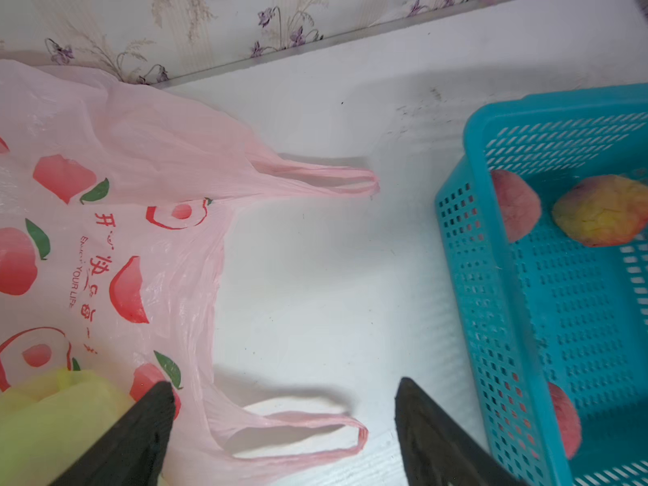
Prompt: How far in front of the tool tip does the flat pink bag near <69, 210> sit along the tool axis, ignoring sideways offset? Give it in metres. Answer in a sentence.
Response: That'd be 0.182 metres.

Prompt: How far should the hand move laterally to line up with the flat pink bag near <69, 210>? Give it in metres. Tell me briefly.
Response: From here, 0.206 metres to the left.

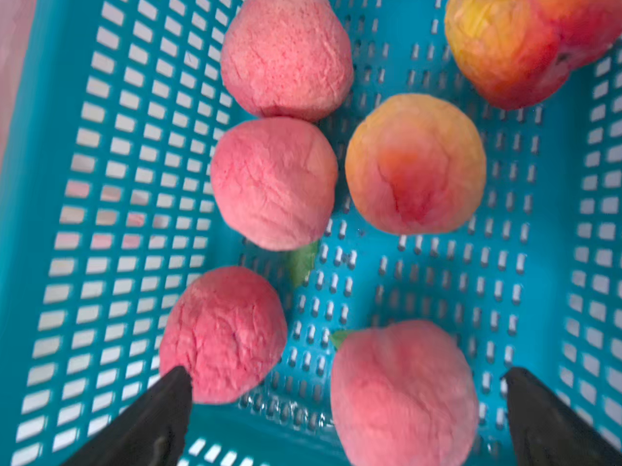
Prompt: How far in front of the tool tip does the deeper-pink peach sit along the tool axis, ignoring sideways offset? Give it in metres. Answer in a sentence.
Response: That'd be 0.050 metres.

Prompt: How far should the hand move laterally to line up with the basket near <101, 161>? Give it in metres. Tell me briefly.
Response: From here, 0.112 metres to the left.

